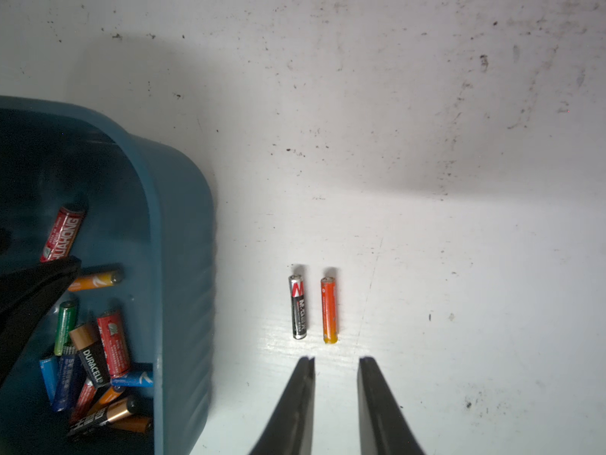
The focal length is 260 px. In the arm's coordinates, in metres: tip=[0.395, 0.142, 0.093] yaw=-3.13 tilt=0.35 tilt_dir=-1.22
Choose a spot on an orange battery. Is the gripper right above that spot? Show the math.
Orange battery: pixel (327, 281)
Going straight down, the gripper lands at: (345, 287)
Offset right in the image ≈ -0.012 m
Offset up in the image ≈ 0.006 m
Image right, in the arm's axes = (cos(yaw), sin(yaw)) = (cos(-3.13), sin(-3.13)) = (-1.000, -0.012)
Image up, in the arm's axes = (-sin(yaw), cos(yaw)) = (0.012, -1.000)
Move = offset right × image right + offset up × image up = -0.012 × (-1.000, -0.012) + 0.006 × (0.012, -1.000) = (0.012, -0.006) m
New position = tip + move = (0.395, 0.142) + (0.012, -0.006) = (0.407, 0.136) m
Length of the move = √(0.012² + (-0.006)²) = 0.013 m
Lined up (within 0.02 m)? 0.013 < 0.02, so yes
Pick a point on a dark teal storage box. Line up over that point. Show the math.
Dark teal storage box: pixel (47, 154)
Going straight down, the gripper lands at: (345, 287)
Offset right in the image ≈ -0.222 m
Offset up in the image ≈ 0.087 m
Image right, in the arm's axes = (cos(yaw), sin(yaw)) = (cos(-3.13), sin(-3.13)) = (-1.000, -0.012)
Image up, in the arm's axes = (-sin(yaw), cos(yaw)) = (0.012, -1.000)
Move = offset right × image right + offset up × image up = -0.222 × (-1.000, -0.012) + 0.087 × (0.012, -1.000) = (0.223, -0.084) m
New position = tip + move = (0.395, 0.142) + (0.223, -0.084) = (0.618, 0.058) m
Length of the move = √(0.223² + (-0.084)²) = 0.238 m
Lined up before moving (within 0.02 m)? 0.238 ≥ 0.02, so no
